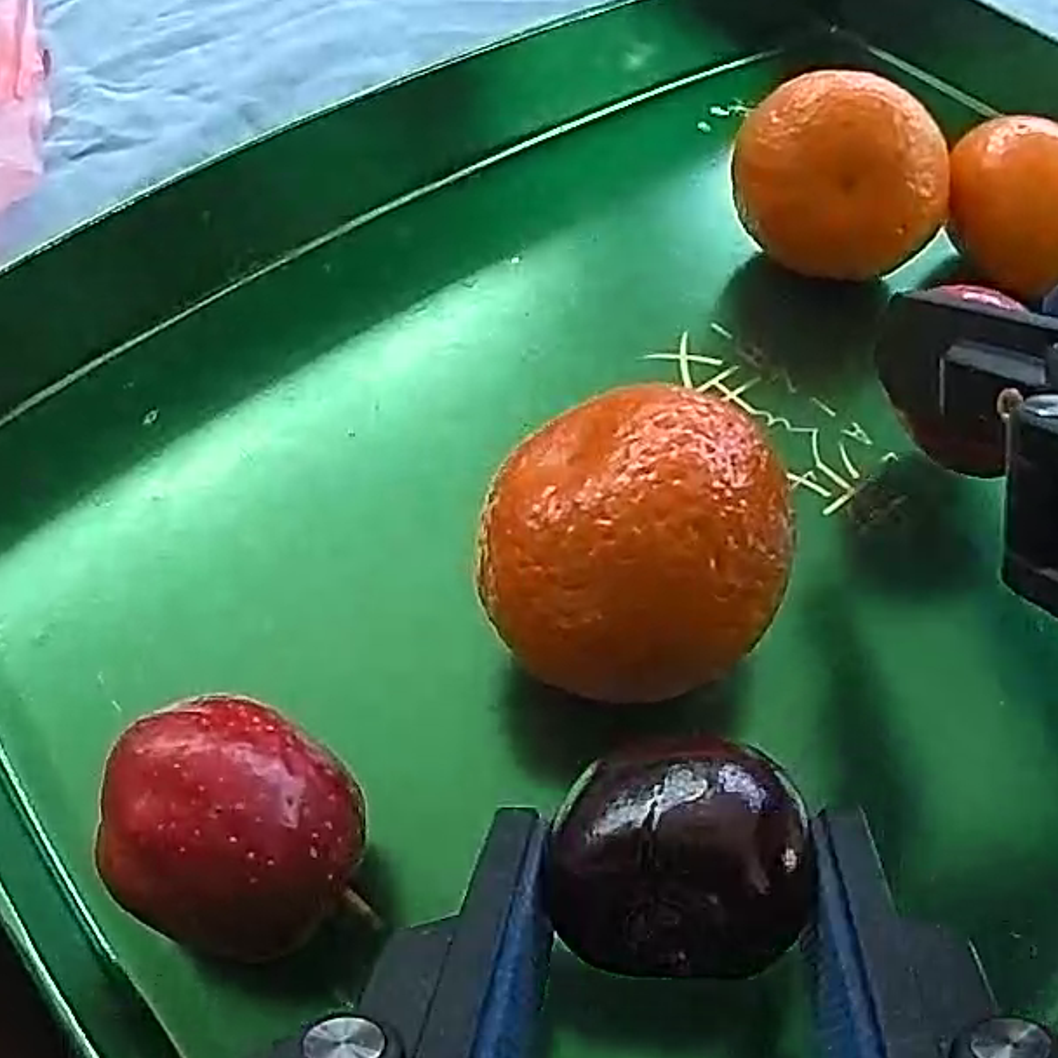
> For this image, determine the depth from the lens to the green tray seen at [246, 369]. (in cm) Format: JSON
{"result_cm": 19.8}
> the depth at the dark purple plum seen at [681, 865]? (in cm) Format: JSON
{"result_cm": 10.6}
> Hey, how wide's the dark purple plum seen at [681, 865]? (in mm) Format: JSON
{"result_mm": 28}
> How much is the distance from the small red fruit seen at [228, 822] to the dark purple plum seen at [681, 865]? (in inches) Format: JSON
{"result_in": 2.2}
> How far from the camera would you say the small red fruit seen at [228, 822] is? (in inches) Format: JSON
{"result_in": 4.6}
